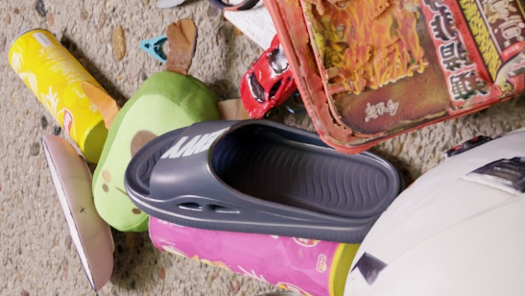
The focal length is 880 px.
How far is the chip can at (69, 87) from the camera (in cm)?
107.6
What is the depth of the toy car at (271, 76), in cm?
81.5
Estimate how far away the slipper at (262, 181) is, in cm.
77.0
